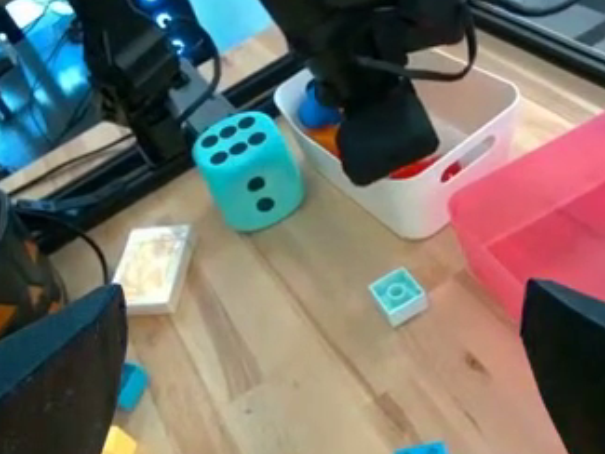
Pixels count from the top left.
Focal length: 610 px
Estimate the camera's range to the surface at (x=354, y=449).
[a] 88.8 cm
[b] 19.5 cm
[c] 9.1 cm
[d] 41.6 cm
Answer: d
The surface at (x=40, y=421) is less than 9.9 cm from camera, true?
[a] No
[b] Yes
Answer: b
Quick one: depth of the surface at (x=494, y=237)?
[a] 30.7 cm
[b] 126.5 cm
[c] 78.9 cm
[d] 49.2 cm
Answer: d
I want to know how far the surface at (x=99, y=376) is from the camera.
[a] 55.9 cm
[b] 30.6 cm
[c] 9.1 cm
[d] 16.7 cm
Answer: c
Say which is more distant from the camera: the surface at (x=196, y=43) or the surface at (x=496, y=21).
[a] the surface at (x=496, y=21)
[b] the surface at (x=196, y=43)
Answer: b
